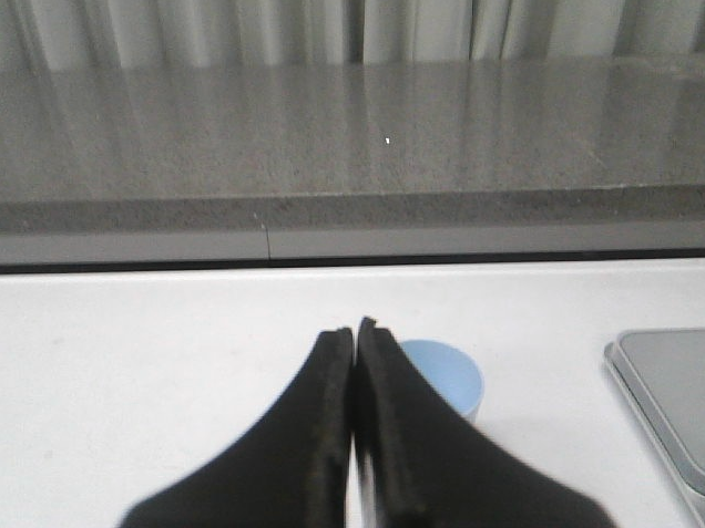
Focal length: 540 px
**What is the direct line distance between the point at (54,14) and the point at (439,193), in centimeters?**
90.7 centimeters.

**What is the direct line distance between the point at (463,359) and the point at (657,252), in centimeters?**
37.0 centimeters.

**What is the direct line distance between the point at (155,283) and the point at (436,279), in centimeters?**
30.5 centimeters.

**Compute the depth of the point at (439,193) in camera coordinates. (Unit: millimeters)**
558 millimeters.

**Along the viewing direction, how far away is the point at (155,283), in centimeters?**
59.7 centimeters.

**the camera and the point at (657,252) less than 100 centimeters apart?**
Yes.

